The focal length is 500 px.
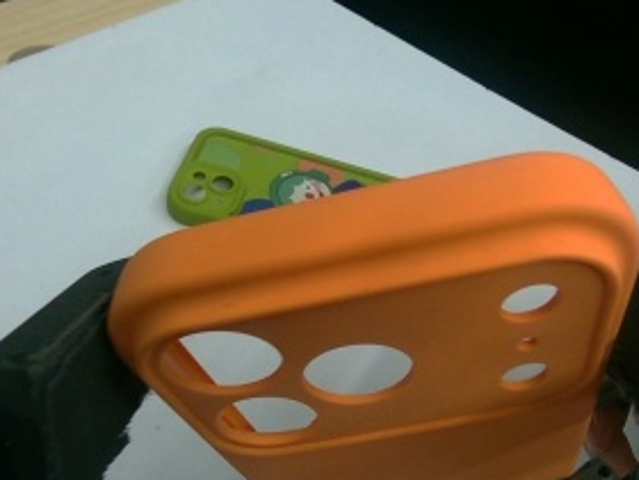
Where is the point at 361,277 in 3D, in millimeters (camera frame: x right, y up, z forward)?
(5, -5, 61)

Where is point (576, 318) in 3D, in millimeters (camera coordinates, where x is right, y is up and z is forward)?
(37, -11, 70)

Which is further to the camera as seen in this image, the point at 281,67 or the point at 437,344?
the point at 281,67

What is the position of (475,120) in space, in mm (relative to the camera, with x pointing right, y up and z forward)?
(130, 100, 407)

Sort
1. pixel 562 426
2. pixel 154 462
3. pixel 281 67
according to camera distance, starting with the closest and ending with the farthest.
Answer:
pixel 562 426 → pixel 154 462 → pixel 281 67

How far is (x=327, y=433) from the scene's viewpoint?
0.088m

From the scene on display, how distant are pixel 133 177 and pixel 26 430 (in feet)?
0.822

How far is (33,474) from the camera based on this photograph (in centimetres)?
6.4

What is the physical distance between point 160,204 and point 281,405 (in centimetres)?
13.4

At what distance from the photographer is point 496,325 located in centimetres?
6.9

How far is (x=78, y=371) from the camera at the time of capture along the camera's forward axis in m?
0.068

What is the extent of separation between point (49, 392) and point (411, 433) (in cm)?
5.9

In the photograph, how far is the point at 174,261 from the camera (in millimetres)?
67

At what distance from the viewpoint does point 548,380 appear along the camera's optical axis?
8.8 cm

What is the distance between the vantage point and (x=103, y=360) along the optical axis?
73 mm

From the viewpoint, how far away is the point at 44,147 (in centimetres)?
29.4

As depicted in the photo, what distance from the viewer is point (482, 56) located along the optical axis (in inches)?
26.78

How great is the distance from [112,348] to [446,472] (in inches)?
2.81

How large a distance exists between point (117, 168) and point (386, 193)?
0.267 meters

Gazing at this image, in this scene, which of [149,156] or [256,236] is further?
[149,156]

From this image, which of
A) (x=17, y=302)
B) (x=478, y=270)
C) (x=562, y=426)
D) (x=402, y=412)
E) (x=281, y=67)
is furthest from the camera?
(x=281, y=67)

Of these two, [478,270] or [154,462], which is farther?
[154,462]
